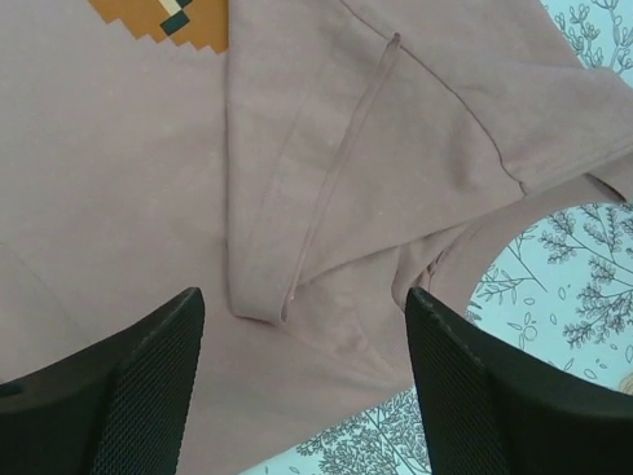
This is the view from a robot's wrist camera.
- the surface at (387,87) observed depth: 26.7 centimeters
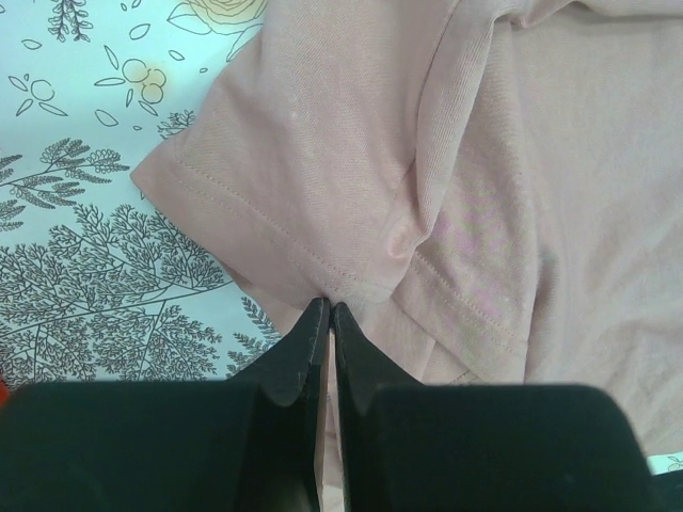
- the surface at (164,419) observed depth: 3.1 centimeters
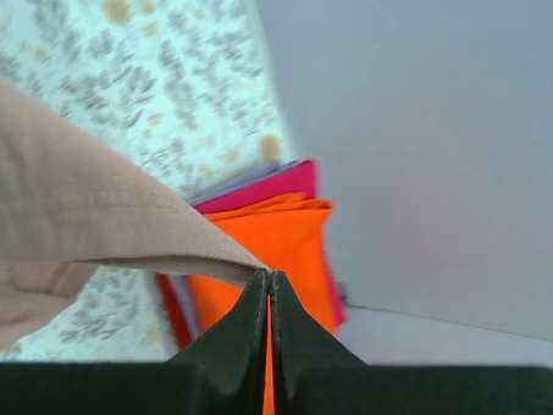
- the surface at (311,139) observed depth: 70.5 centimeters
